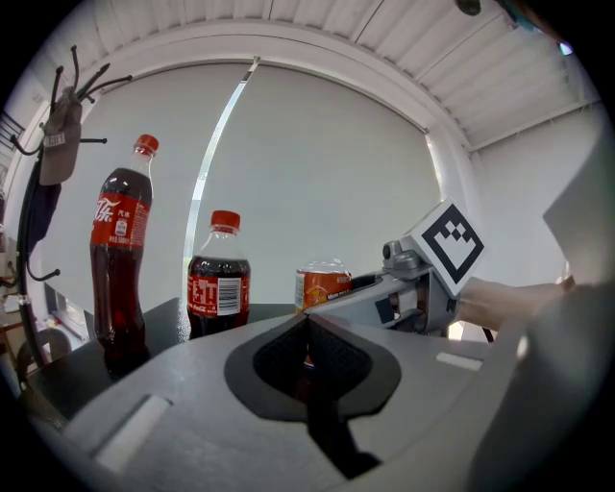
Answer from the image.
depth check: the short cola bottle near x=218, y=284 vs the can near x=322, y=286, which is farther
Options: the can | the short cola bottle
Answer: the can
please estimate depth for point x=415, y=259
Options: 52 mm | 112 mm | 76 mm
Answer: 112 mm
how far away is the can near x=322, y=286 from the short cola bottle near x=218, y=284
Options: 191 mm | 92 mm
Answer: 92 mm
From where the camera stands, is point x=416, y=159 or point x=184, y=229 closer?
Options: point x=184, y=229 | point x=416, y=159
Answer: point x=184, y=229
